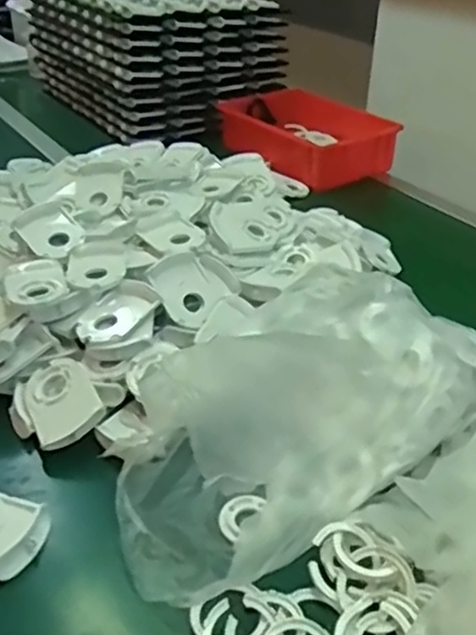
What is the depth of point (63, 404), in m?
0.569
